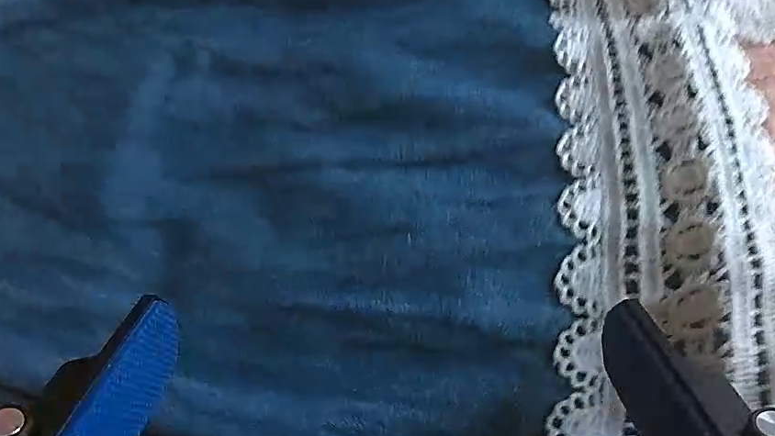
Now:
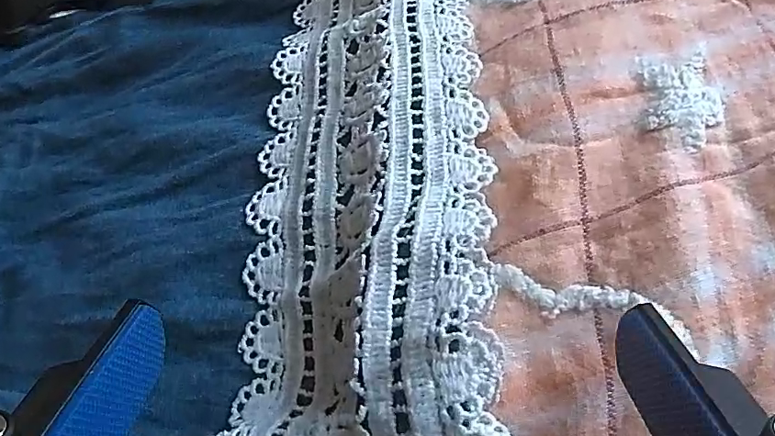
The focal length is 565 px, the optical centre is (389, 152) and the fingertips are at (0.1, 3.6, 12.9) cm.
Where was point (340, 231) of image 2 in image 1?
[666, 248]
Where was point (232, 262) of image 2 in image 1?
[544, 263]
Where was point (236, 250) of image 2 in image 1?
[550, 250]
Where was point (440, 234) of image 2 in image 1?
out of view
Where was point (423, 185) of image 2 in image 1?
[750, 218]
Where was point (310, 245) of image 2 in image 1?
[633, 258]
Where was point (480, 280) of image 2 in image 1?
out of view
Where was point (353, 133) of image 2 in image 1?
[672, 149]
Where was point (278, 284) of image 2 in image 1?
[596, 294]
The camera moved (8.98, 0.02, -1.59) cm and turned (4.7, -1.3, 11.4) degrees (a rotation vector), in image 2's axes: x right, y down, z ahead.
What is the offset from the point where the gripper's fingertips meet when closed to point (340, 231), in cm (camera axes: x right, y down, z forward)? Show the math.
Same point in image 1: (666, 248)
Lens distortion: too large to triangulate
Depth by eye ≈ 14.0 cm
Right of the camera = (x - centre x) · depth / focal length = (340 - 389) · 14.0 / 565 = -1.2 cm
Down from the camera = (y - centre y) · depth / focal length = (231 - 152) · 14.0 / 565 = 2.0 cm
Offset = (right, down, depth) - fingertips = (-1.2, 2.0, 14.0) - (0.1, 3.6, 12.9) = (-1.3, -1.6, 1.1) cm
If I closed now, would that point be between the fingertips? maybe
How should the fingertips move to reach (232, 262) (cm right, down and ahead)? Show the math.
Same point in image 1: (544, 263)
Lens distortion: small
With the camera's turn undone = (544, 263) rotated by (-4.7, 1.3, -11.4) degrees = (585, 277)
Shift in x = 585 - 232 = 353 px
Pixels from centre = 585 - 389 = 196 px
Depth = (focal length · move right - pixels from centre · move ahead) / shift = (565 · 8.98 - 196 · (-1.59)) / 353 = (5073.7 - (-311.64)) / 353 = 5385.34 / 353 = 15.3 cm
Right of the camera ≈ -4.4 cm
Down from the camera ≈ 3.1 cm
Offset = (right, down, depth) - fingertips = (-4.4, 3.1, 15.3) - (0.1, 3.6, 12.9) = (-4.5, -0.5, 2.4) cm
If I closed now, would that point be between the fingertips? no
